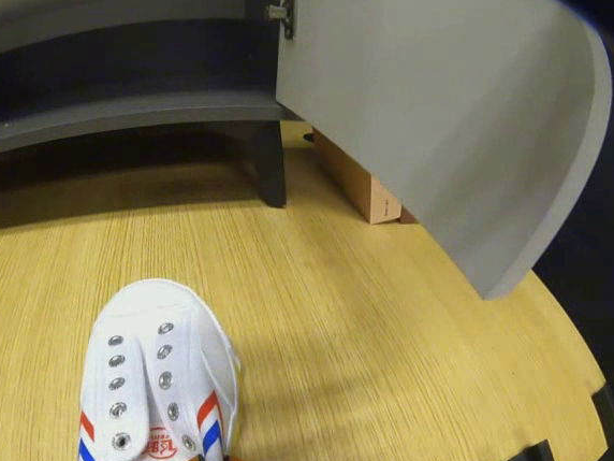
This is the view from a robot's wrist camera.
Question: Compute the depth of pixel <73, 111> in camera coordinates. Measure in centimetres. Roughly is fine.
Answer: around 26 cm

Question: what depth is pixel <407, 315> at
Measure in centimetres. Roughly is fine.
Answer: around 26 cm

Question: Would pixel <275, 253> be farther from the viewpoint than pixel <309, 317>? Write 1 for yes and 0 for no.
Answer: 1

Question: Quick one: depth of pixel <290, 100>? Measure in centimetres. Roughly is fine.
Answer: around 26 cm

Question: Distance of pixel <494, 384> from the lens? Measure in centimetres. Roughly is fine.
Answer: around 21 cm

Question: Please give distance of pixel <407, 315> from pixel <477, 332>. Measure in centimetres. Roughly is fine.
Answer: around 7 cm

